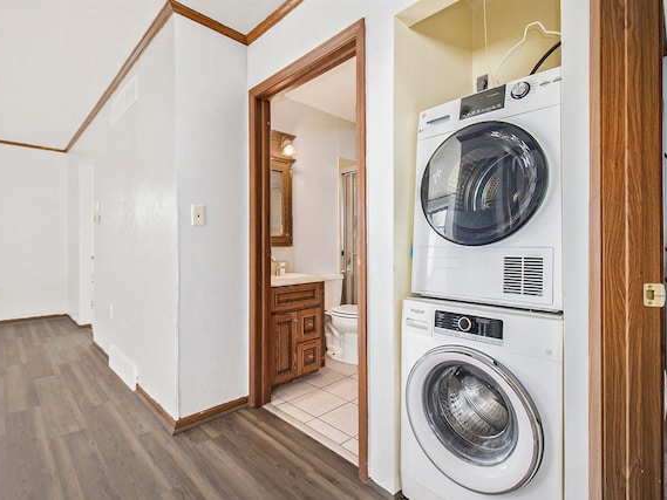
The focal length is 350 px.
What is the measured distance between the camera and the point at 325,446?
186 centimetres

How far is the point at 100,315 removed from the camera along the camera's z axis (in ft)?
11.2

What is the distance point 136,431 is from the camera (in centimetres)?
197

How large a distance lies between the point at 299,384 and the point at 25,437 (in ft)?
5.41

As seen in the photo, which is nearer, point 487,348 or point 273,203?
point 487,348

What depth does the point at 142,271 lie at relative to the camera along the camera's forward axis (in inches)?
95.2

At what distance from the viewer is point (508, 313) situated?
3.90ft

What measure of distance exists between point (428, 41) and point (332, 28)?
1.57 ft

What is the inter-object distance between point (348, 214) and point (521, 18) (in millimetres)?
2569

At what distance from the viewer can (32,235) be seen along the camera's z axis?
4.71 meters

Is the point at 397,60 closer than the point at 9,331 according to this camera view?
Yes

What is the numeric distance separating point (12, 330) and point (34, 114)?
2651 millimetres

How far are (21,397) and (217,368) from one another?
1.48 metres

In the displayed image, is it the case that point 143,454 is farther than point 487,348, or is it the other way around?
point 143,454

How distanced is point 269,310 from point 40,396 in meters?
1.72

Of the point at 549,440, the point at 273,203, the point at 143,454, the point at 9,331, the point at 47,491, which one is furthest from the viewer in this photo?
the point at 9,331

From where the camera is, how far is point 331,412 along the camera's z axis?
2245 millimetres

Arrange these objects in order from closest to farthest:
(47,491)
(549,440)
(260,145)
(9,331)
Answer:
1. (549,440)
2. (47,491)
3. (260,145)
4. (9,331)

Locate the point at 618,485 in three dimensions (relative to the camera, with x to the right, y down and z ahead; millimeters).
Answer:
(729, 604, 926)

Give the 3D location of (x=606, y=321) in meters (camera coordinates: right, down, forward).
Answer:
(0.71, 0.19, 0.94)

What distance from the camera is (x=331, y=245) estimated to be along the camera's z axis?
373cm

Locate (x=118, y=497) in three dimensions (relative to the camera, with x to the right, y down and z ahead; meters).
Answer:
(-0.91, 1.05, 1.46)

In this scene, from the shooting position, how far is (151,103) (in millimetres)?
2229
